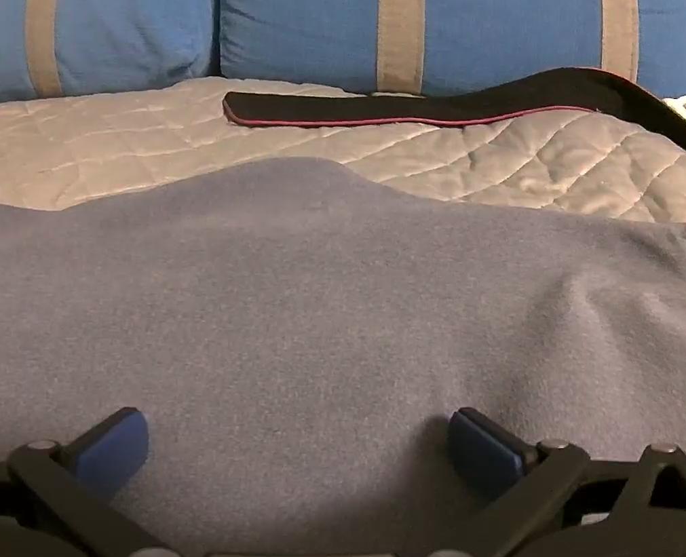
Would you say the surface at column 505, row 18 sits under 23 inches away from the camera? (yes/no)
yes

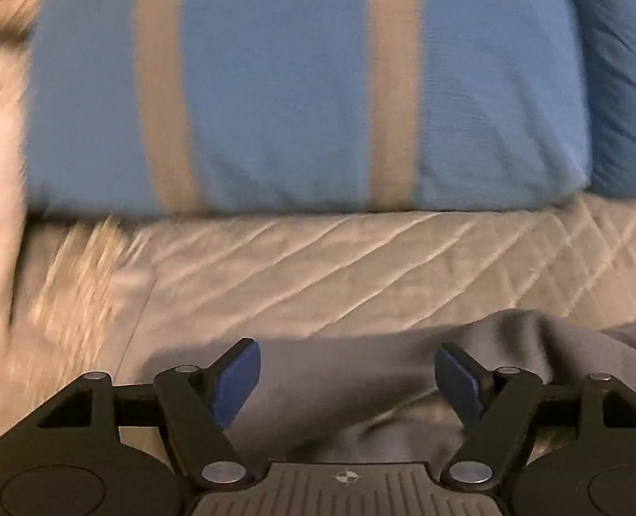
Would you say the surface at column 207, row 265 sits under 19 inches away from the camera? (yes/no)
yes

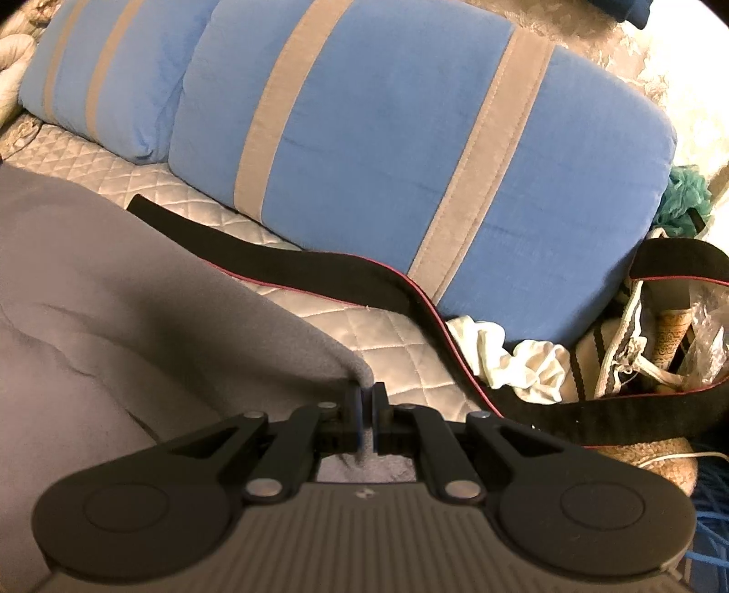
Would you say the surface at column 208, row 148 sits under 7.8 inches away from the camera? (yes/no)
no

